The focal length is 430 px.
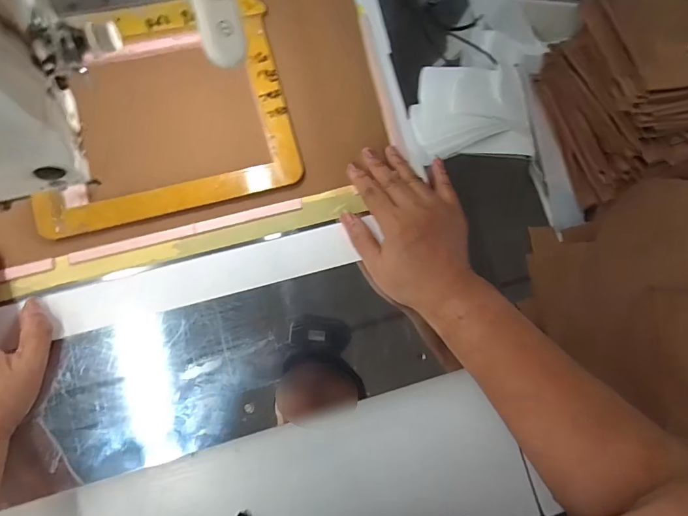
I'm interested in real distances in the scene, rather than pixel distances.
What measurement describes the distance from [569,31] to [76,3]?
1.558 feet

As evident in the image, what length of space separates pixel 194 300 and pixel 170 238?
0.202 feet

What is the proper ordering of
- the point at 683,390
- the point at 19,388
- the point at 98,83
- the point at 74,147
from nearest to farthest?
1. the point at 74,147
2. the point at 19,388
3. the point at 98,83
4. the point at 683,390

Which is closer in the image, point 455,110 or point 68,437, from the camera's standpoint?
point 68,437

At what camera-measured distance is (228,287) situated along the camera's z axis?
387 mm

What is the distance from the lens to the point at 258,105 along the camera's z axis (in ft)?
1.357

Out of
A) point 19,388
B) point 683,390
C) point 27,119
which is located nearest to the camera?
point 27,119

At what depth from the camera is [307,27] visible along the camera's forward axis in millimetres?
448

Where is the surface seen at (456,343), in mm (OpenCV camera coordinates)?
(96, 73, 364)

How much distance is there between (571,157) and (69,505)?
55.9 cm

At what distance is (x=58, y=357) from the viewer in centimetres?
36.8

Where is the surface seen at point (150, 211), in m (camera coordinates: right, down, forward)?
(-0.175, -0.042, 0.387)

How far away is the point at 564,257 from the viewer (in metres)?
0.422

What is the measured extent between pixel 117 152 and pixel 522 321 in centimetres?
39.6

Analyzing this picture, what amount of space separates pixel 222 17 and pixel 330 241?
0.200 meters

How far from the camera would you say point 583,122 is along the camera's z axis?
41.1 centimetres

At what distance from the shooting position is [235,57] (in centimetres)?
27.6

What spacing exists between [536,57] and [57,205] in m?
0.481

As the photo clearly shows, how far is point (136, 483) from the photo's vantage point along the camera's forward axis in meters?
0.376

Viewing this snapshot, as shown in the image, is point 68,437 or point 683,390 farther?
point 683,390

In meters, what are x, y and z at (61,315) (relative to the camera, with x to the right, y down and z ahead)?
(-0.243, 0.049, 0.369)

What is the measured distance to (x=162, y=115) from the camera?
1.383ft
